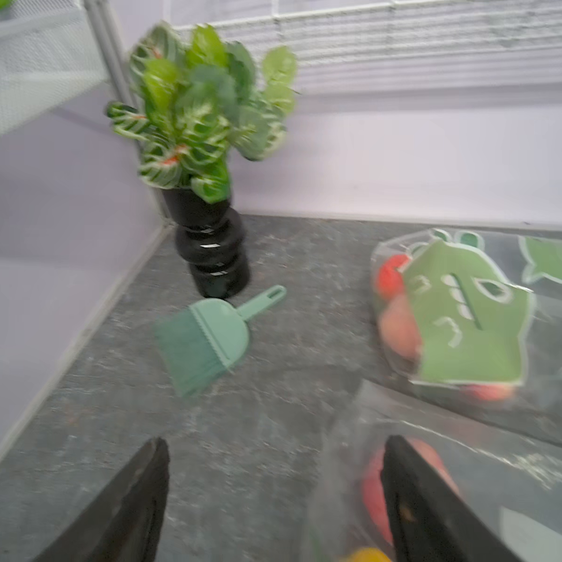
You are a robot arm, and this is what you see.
Prompt: In a straight line, how far is the green hand brush @ x=203, y=338 from the fingertips? Tell me briefly.
Response: Estimated at 13.7 inches.

